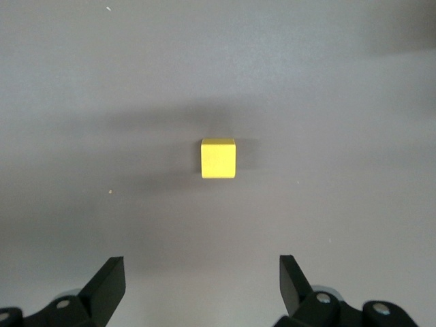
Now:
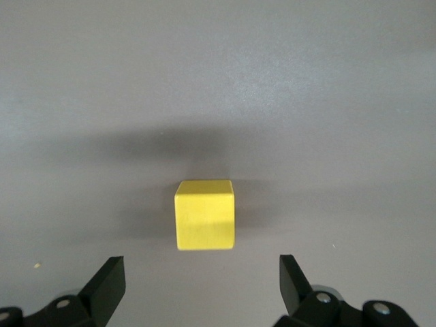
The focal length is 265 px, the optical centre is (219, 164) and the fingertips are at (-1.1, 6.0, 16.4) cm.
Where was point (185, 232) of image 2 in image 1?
[206, 167]
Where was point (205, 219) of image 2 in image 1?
[218, 160]
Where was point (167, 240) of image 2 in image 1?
[194, 174]
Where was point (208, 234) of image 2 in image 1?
[220, 169]
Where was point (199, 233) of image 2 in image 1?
[215, 168]
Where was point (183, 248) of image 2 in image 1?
[205, 176]
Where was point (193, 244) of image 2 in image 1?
[211, 174]
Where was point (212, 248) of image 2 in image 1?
[222, 176]
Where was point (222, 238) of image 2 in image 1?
[228, 171]
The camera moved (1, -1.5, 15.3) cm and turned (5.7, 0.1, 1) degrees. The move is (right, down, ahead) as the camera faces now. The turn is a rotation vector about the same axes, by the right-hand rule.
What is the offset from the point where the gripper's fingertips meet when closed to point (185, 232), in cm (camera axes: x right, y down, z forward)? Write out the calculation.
Match in image 1: (206, 167)
Lens distortion: small
With the camera's turn undone = (206, 167) rotated by (-5.7, -0.1, -1) degrees = (206, 194)
Shift in y = 194 − 232 = -38 px
Pixels from centre = 194 − 164 = 30 px
Depth = (focal length × move down − pixels from centre × move ahead) ÷ shift = (265 × (-1.5) − 30 × 15.3) ÷ (-38) = (-397.5 − 459) ÷ (-38) = -856.5 ÷ (-38) = 22.5 cm
Right of the camera = (x − centre x) × depth ÷ focal length = (185 − 219) × 22.5 ÷ 265 = -2.9 cm
Down from the camera = (y − centre y) × depth ÷ focal length = (232 − 164) × 22.5 ÷ 265 = 5.8 cm
Offset = (right, down, depth) − fingertips = (-2.9, 5.8, 22.5) − (-1.1, 6.0, 16.4) = (-1.8, -0.2, 6.1) cm
Would the fingertips close on that exact spot? no
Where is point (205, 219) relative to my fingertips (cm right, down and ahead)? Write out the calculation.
Match in image 1: (218, 160)
Lens distortion: small
With the camera's turn undone = (218, 160) rotated by (-5.7, -0.1, -1) degrees = (218, 186)
Shift in y = 186 − 219 = -33 px
Pixels from centre = 186 − 164 = 22 px
Depth = (focal length × move down − pixels from centre × move ahead) ÷ shift = (265 × (-1.5) − 22 × 15.3) ÷ (-33) = (-397.5 − 336.6) ÷ (-33) = -734.1 ÷ (-33) = 22.2 cm
Right of the camera = (x − centre x) × depth ÷ focal length = (205 − 219) × 22.2 ÷ 265 = -1.2 cm
Down from the camera = (y − centre y) × depth ÷ focal length = (219 − 164) × 22.2 ÷ 265 = 4.6 cm
Offset = (right, down, depth) − fingertips = (-1.2, 4.6, 22.2) − (-1.1, 6.0, 16.4) = (-0.1, -1.4, 5.8) cm
Would the fingertips close on that exact spot? no
